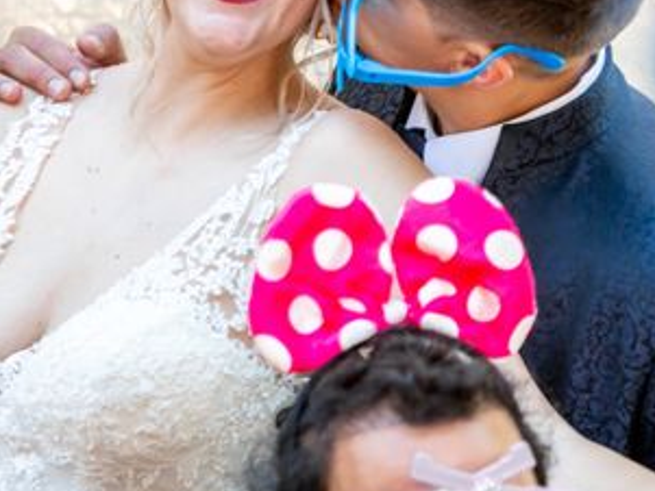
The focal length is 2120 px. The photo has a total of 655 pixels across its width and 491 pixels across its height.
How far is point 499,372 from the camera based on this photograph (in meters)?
2.20

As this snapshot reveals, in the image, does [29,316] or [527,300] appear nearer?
[527,300]

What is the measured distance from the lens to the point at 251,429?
256 cm

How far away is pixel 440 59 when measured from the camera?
255 cm

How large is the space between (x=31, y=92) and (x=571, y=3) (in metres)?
0.80

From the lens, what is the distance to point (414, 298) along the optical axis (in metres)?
2.18

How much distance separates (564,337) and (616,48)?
81 centimetres

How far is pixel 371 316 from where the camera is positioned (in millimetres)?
2183

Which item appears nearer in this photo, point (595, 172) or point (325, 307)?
point (325, 307)

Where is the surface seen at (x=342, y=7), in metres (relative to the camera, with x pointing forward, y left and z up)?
(2.64, -0.02, 0.30)

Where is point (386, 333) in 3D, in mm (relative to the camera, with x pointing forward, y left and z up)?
(2143, -59, -89)

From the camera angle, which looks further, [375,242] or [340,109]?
[340,109]

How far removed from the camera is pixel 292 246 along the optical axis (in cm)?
217

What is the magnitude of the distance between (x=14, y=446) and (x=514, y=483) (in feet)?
2.56

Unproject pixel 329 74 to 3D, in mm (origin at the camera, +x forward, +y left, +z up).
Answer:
(3055, -3, 246)

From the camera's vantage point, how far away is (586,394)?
263 cm

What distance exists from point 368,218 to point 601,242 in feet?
1.80

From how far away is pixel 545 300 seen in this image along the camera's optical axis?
105 inches

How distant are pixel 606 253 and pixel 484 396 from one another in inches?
22.7

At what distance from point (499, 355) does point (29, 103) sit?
957mm

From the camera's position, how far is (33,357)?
2583 millimetres
